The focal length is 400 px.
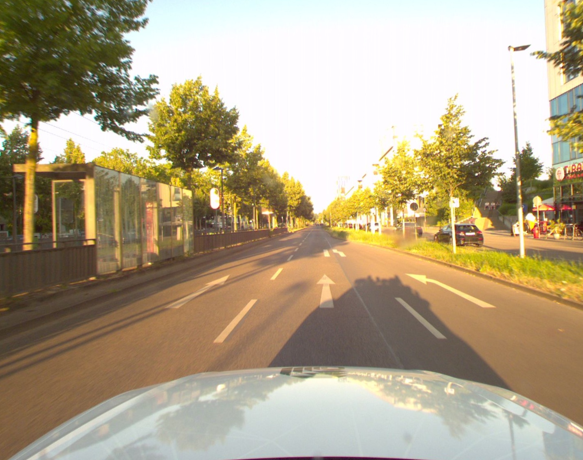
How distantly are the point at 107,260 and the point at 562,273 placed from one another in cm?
1136

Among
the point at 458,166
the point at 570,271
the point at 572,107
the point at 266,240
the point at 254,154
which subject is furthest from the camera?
the point at 266,240

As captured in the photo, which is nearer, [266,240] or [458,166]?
[458,166]

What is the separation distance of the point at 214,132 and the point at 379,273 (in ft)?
30.4

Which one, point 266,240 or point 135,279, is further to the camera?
point 266,240

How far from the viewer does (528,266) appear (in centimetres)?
1037

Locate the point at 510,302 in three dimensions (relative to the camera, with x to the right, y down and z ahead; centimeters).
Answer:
(423, 138, 750)

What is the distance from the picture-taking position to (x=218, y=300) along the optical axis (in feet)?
27.4

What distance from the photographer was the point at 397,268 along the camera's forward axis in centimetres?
1386

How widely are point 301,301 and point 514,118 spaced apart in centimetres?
980

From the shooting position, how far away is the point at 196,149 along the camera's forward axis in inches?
658

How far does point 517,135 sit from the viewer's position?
12.6 m

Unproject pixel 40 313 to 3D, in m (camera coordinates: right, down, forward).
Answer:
(-4.07, 1.33, 6.66)

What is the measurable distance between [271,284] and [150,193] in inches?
211

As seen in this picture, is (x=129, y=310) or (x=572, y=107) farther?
(x=572, y=107)

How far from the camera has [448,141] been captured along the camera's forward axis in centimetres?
1727

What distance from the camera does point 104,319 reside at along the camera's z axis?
6864 millimetres

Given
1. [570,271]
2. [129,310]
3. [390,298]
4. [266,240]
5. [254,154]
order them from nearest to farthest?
[129,310], [390,298], [570,271], [254,154], [266,240]

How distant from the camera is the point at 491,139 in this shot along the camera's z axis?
16972 mm

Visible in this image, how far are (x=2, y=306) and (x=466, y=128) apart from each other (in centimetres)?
1587

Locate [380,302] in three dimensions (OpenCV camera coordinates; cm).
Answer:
(177, 140, 776)

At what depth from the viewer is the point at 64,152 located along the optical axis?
1126 inches

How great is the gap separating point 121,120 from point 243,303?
4.91 m
